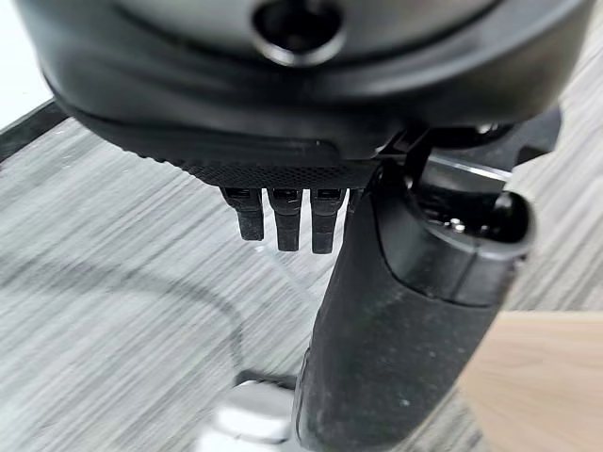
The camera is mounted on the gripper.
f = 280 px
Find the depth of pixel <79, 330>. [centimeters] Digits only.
48.4
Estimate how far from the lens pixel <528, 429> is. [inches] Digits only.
17.1
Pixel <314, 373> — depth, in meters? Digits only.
0.076
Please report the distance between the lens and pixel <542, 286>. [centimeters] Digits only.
65.6
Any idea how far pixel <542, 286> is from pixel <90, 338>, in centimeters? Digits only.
91.4
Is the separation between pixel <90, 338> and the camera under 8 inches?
no
